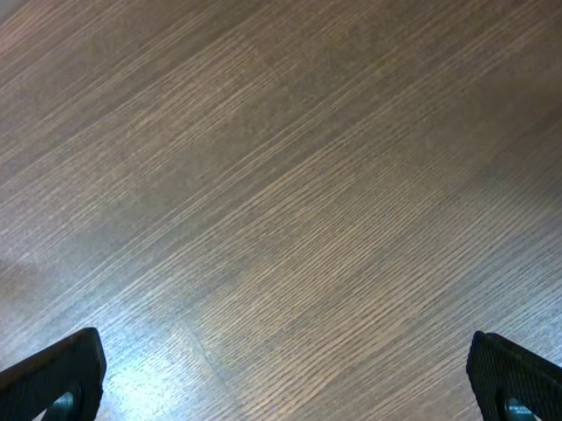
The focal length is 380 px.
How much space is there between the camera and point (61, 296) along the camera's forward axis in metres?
0.293

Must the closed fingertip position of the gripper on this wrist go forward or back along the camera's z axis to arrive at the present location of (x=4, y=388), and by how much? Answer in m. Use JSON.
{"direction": "back", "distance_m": 0.030}

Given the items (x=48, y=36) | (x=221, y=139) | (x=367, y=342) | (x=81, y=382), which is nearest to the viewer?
(x=81, y=382)

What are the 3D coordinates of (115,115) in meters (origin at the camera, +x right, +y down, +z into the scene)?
(-0.129, -0.074, 0.299)

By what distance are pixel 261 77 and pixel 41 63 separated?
7.09 inches

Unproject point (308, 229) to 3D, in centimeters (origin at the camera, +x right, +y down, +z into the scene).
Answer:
(2.0, 1.4, 27.6)

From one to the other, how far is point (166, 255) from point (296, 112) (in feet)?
0.472

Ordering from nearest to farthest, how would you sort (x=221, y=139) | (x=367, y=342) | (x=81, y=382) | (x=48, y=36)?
1. (x=81, y=382)
2. (x=367, y=342)
3. (x=221, y=139)
4. (x=48, y=36)

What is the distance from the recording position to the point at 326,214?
27.5 centimetres

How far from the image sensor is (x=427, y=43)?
277mm

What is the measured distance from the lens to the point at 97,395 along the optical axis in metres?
0.095

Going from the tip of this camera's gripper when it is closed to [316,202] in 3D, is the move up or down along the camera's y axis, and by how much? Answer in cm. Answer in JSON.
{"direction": "up", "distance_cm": 4.0}

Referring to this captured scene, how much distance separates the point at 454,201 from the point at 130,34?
280 mm

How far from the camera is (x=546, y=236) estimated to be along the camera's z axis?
0.257 meters

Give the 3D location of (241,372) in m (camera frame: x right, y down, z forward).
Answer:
(-0.028, 0.116, 0.273)

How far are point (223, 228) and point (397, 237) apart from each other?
12.7 centimetres

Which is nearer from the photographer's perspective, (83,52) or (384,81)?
(384,81)

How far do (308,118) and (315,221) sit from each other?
77 millimetres

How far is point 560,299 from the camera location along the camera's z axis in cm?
25.3

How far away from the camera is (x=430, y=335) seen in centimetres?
26.1

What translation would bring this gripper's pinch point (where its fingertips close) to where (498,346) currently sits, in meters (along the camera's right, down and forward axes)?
(0.045, -0.004, -0.013)

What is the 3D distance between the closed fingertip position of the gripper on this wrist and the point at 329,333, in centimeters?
18.4

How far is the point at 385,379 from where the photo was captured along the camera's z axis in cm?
26.2

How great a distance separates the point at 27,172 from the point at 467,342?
353mm

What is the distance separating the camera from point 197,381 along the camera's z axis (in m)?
0.276
